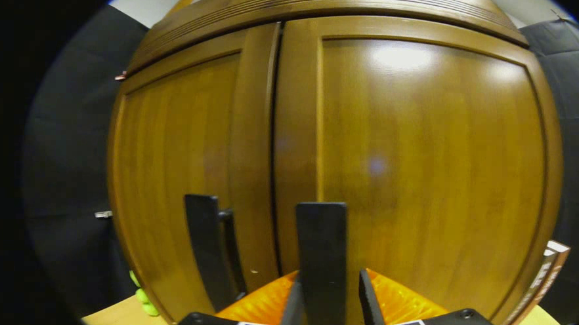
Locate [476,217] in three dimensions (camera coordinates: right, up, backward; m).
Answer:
(0.140, -0.047, -0.108)

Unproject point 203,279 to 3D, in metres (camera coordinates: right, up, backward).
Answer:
(-0.072, -0.099, -0.130)

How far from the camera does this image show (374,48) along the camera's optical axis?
133mm

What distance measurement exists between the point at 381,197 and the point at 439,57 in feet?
0.453

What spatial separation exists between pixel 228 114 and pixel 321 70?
0.086 m

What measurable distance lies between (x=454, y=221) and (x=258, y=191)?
153 millimetres

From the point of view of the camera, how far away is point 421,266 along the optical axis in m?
0.121

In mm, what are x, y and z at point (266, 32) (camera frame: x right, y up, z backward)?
(-28, 138, -162)

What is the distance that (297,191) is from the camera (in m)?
0.148

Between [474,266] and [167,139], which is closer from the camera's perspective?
[474,266]

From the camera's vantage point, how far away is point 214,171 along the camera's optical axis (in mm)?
173

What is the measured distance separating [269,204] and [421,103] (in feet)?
0.466

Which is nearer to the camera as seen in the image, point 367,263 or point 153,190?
point 367,263

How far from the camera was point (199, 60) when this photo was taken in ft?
0.599

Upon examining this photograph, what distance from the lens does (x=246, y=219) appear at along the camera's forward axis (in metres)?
0.164

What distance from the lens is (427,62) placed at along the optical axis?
0.121m

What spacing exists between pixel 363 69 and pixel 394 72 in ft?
0.077

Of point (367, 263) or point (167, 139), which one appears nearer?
point (367, 263)

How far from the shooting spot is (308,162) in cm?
14.6

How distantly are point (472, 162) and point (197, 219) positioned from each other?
20.3cm

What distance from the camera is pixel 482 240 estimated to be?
4.09 inches
